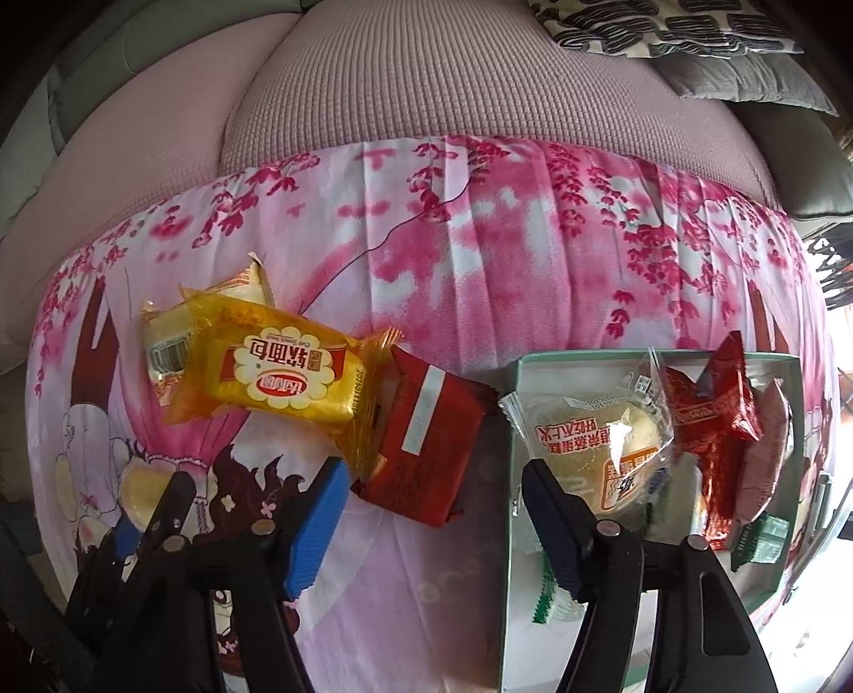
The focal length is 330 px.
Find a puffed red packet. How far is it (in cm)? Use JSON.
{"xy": [431, 422], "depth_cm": 14.7}
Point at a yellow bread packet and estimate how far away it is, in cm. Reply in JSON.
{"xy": [250, 354], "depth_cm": 11.6}
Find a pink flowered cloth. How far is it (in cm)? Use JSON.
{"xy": [499, 251], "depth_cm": 18.1}
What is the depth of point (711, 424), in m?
0.13
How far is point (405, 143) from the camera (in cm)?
19.6
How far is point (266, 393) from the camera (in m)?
0.12
